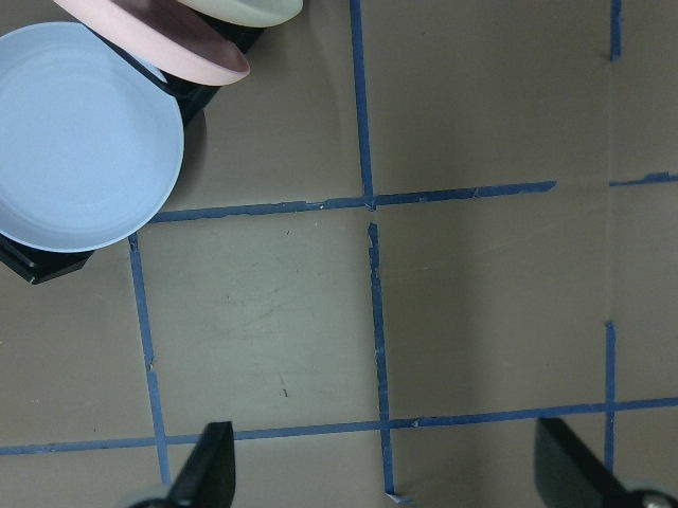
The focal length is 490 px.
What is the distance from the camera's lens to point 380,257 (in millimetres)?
496

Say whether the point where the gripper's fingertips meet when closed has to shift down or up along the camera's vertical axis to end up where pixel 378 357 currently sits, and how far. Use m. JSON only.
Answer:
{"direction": "down", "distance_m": 0.048}

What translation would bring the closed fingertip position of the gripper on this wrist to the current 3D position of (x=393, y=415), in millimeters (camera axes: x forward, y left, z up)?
(362, -43, -112)

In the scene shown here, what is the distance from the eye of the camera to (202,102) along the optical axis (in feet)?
1.531

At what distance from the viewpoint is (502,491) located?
1.763ft

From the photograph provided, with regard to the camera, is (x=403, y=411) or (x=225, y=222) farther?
(x=403, y=411)

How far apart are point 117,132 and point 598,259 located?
19.08 inches

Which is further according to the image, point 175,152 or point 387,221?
point 387,221

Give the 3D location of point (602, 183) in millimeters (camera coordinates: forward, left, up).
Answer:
(485, -257, 72)

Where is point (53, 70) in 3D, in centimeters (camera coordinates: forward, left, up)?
(44.2, 26.0, 16.8)

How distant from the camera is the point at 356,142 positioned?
0.478 m

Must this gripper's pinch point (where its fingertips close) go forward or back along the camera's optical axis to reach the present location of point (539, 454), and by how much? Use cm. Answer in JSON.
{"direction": "back", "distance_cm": 1.8}

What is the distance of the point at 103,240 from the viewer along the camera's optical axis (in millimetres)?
440

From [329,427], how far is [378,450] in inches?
2.32

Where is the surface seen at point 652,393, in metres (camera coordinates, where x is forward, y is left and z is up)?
(0.520, -0.329, -0.146)

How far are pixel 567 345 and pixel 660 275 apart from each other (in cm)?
11.7

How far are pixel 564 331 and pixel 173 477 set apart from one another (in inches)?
17.52

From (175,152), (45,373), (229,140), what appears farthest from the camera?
(45,373)

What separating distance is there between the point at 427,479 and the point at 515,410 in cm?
12.2

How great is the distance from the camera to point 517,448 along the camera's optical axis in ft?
1.736

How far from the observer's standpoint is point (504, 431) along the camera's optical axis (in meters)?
0.526

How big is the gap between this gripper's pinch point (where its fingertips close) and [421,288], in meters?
0.348

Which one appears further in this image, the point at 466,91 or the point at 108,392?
the point at 108,392

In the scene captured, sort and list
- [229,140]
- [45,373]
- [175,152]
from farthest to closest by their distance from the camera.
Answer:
1. [45,373]
2. [229,140]
3. [175,152]

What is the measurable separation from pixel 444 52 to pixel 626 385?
0.392 meters

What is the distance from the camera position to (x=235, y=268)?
497 millimetres

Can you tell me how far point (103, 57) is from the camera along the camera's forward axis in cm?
44.1
